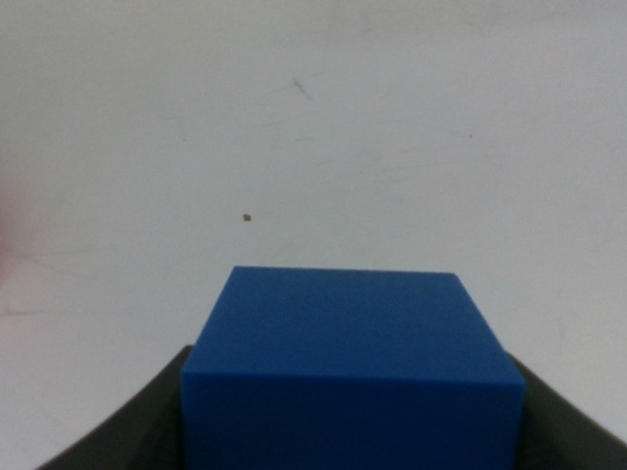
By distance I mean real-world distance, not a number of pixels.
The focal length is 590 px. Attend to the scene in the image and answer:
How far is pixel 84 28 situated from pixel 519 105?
7.40 inches

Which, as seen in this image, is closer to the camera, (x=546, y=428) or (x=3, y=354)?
(x=546, y=428)

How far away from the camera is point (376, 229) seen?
0.262 metres

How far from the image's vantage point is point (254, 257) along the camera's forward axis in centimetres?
26.4

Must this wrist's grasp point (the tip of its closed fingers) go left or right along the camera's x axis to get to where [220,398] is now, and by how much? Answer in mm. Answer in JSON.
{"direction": "left", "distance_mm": 18}

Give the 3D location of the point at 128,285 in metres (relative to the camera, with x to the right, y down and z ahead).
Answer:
(-0.083, 0.023, 0.265)

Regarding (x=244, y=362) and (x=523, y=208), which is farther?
(x=523, y=208)

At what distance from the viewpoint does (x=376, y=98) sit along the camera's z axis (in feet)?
0.835

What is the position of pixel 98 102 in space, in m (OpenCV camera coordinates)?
(-0.093, -0.057, 0.254)

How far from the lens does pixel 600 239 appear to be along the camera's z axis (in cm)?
26.3

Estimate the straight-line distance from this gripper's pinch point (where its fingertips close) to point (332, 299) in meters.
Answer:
0.020

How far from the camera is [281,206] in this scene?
0.261 metres

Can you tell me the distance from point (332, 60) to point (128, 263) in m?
0.126

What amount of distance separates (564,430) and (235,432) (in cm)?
4.8

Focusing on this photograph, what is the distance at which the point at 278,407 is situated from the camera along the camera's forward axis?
86mm

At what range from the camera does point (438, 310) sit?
0.124 meters

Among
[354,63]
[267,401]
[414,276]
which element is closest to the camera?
[267,401]

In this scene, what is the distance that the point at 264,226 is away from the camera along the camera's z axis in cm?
26.2

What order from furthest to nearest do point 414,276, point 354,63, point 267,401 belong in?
point 354,63 > point 414,276 > point 267,401

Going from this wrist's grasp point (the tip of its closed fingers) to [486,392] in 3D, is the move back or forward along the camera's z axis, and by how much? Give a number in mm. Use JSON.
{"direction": "back", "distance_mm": 26}

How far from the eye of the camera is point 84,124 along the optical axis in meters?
0.255

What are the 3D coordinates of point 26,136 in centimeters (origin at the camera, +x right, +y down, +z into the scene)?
(-12.4, -4.3, 25.4)

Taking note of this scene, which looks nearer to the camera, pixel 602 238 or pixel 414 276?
pixel 414 276

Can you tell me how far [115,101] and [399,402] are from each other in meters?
0.211

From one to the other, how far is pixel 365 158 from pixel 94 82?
121mm

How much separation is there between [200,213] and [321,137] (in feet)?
0.207

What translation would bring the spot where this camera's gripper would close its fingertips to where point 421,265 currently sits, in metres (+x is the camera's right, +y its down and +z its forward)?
(0.044, -0.019, 0.146)
